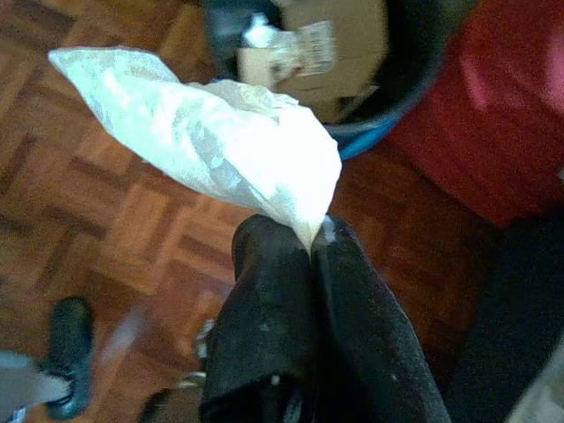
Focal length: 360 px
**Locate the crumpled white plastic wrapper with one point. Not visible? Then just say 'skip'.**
[206, 141]

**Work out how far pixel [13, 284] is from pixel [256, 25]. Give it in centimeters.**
roughly 61 cm

